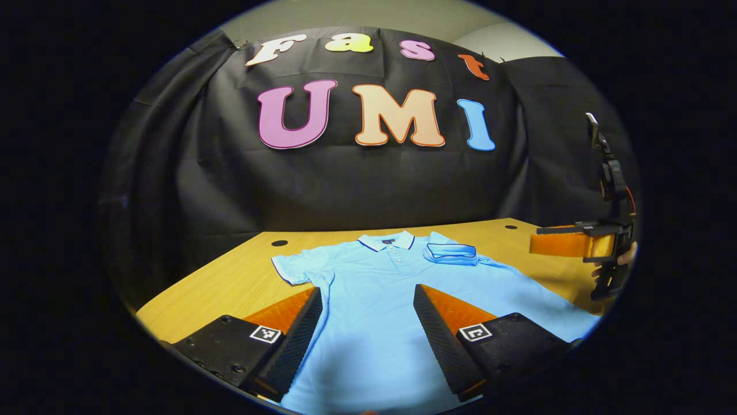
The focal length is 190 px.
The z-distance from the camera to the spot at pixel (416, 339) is 147 mm.
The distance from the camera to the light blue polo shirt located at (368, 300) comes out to 234 mm.
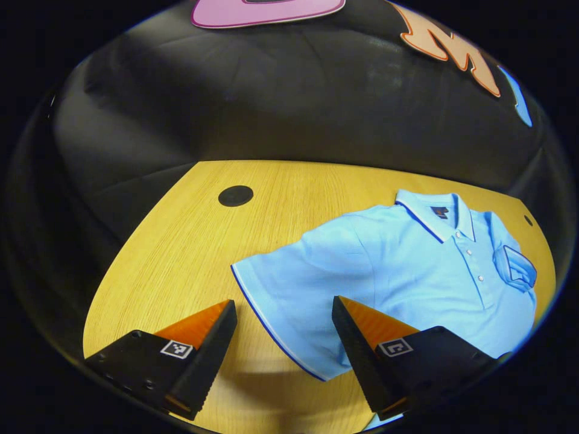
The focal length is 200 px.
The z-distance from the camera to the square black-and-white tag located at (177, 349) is 57 mm.
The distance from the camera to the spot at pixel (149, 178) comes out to 370 mm.
